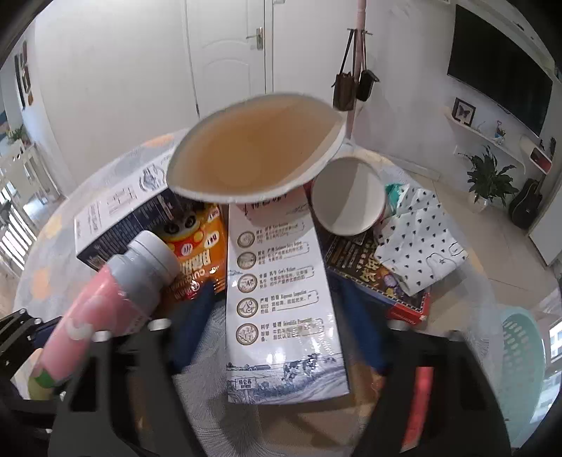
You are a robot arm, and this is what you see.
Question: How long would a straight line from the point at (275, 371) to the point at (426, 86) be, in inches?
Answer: 68.1

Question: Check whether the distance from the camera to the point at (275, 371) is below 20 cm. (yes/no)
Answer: yes

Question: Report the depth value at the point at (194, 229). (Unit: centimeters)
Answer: 17.1

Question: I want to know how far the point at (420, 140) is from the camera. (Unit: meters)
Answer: 1.319

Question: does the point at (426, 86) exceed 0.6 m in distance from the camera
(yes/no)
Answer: yes

